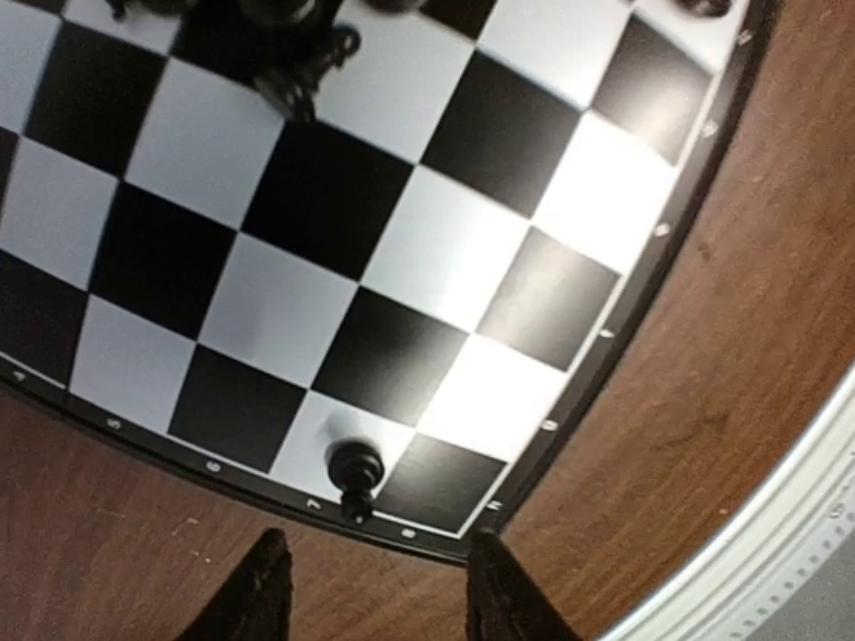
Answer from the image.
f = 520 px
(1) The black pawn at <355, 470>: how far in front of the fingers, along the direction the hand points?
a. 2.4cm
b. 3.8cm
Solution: b. 3.8cm
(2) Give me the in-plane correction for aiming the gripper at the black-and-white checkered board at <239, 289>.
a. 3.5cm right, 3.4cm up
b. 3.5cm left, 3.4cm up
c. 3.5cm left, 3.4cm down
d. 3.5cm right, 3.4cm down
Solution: b. 3.5cm left, 3.4cm up
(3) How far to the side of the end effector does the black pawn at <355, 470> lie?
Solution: 0.7cm left
